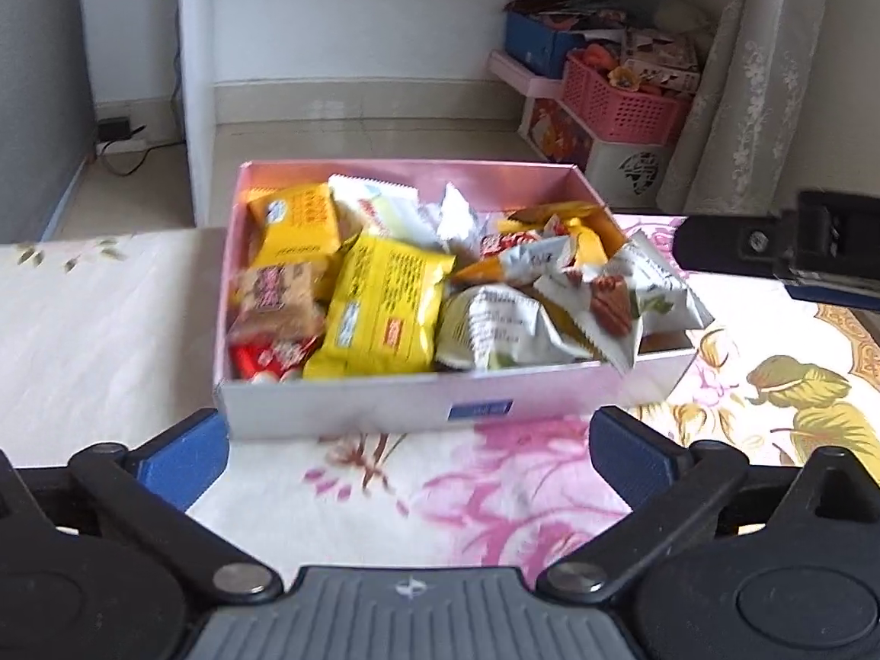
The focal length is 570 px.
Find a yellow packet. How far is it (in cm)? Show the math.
Position in the image: (382, 306)
Edge pixels: (329, 304), (437, 328)
Span in pixels = √((437 - 329)² + (328 - 304)²) = 111 px
Real span ≈ 5.5 cm
Depth = focal length · real span / span in pixels = 570 · 5.5 / 111 = 28.2 cm
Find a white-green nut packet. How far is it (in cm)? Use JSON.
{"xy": [511, 326], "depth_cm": 27.9}
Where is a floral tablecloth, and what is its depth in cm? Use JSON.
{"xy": [475, 485], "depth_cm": 26.2}
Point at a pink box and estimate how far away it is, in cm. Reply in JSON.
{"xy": [413, 411], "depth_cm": 26.5}
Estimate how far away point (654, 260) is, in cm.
29.3
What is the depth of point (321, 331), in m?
0.273
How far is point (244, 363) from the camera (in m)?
0.267
